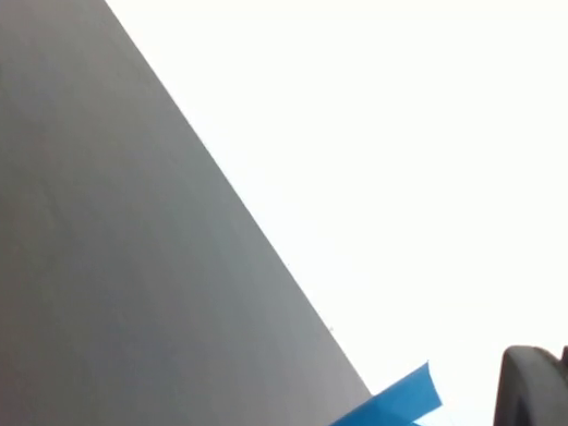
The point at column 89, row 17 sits fifty-four centimetres from the camera.
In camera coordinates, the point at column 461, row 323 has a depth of sixty-nine centimetres.
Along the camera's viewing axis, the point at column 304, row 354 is fifty-nine centimetres out.
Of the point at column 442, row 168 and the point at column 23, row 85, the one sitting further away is the point at column 442, row 168.
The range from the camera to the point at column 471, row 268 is sixty-six centimetres.
